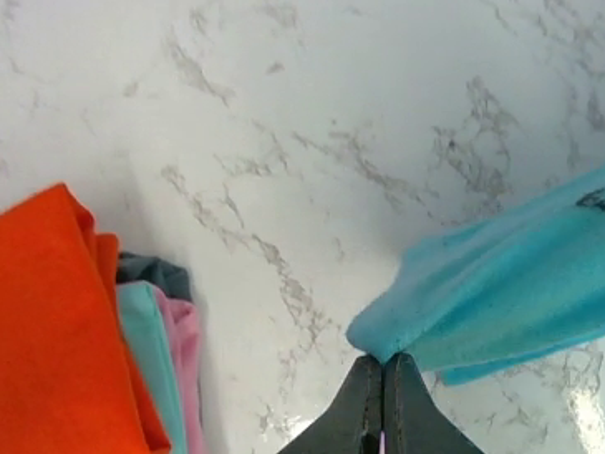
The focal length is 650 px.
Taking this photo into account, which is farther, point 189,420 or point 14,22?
point 14,22

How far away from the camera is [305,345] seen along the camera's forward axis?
18.16 inches

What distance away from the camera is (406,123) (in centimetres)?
48.9

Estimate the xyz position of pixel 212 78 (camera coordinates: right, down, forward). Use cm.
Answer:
(-6.6, -11.1, 51.6)

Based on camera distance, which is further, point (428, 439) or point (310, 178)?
point (310, 178)

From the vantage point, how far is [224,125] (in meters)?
0.506

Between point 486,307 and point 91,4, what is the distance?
48.0 centimetres

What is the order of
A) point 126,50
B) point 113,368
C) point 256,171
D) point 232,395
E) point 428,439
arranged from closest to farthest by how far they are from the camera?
1. point 428,439
2. point 113,368
3. point 232,395
4. point 256,171
5. point 126,50

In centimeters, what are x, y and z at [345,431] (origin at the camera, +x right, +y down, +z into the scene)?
(0.6, 3.0, 9.3)

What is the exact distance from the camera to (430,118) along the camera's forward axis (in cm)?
48.7

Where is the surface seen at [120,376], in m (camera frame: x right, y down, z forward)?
(-0.096, 0.080, 0.355)

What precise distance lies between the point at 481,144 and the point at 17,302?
0.323m

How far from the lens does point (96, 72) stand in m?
0.529

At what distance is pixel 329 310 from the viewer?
18.29 inches

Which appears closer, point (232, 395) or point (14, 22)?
point (232, 395)

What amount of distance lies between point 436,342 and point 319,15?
0.414m

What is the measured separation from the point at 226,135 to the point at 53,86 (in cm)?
13.8

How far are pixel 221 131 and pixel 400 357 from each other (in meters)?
0.392

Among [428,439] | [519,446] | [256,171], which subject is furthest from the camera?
[256,171]

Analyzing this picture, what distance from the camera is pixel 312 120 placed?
1.635 feet

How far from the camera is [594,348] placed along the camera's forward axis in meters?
0.434

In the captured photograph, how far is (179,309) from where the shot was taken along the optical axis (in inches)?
17.77

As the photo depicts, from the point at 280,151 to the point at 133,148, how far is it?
11.0 cm
